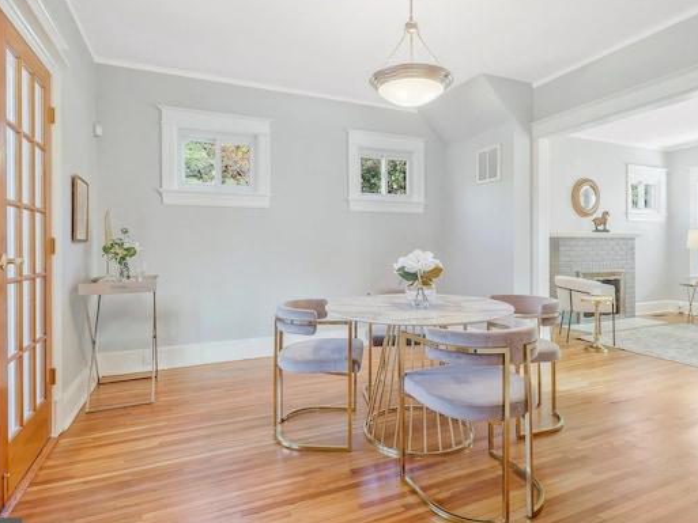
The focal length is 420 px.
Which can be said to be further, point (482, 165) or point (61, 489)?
point (482, 165)

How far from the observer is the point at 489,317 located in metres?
1.99

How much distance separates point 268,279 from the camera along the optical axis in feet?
13.9

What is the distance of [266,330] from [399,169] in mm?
2378

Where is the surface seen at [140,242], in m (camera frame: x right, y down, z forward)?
(-1.83, -0.17, 3.77)

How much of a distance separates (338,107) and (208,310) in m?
2.46

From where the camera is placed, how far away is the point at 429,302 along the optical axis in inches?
96.1

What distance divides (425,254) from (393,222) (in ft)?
7.95

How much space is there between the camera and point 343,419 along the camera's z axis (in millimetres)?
2715

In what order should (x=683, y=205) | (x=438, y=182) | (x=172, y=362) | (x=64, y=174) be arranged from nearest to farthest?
1. (x=64, y=174)
2. (x=172, y=362)
3. (x=438, y=182)
4. (x=683, y=205)

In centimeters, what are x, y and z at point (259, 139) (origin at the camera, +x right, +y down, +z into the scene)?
(-88, -121, 417)

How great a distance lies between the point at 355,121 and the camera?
4533 mm

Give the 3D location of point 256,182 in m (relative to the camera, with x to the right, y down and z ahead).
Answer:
(-0.92, -0.79, 4.21)

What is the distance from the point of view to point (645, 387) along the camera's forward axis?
3.20 meters

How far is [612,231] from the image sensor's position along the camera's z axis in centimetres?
637

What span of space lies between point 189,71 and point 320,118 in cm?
129

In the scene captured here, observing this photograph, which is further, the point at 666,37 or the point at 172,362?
the point at 172,362

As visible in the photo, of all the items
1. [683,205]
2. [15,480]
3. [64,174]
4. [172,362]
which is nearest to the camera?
[15,480]

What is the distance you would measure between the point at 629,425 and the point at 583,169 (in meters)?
4.70

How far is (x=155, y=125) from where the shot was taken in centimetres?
381

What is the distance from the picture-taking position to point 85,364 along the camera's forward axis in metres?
3.21

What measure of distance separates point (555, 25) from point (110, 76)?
3.61 m
